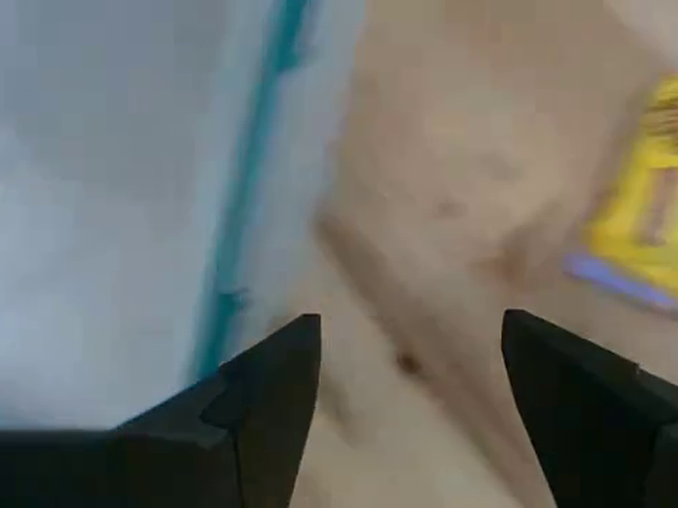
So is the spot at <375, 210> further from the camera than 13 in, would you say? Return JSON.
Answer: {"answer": false}
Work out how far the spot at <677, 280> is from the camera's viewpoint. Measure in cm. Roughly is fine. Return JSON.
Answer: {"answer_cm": 13}
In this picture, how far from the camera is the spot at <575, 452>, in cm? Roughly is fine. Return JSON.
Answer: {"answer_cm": 7}
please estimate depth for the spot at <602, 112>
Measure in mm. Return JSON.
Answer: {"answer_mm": 143}
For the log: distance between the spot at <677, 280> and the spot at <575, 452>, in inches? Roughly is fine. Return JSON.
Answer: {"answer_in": 3}
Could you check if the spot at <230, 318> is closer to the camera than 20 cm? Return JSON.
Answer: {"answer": true}
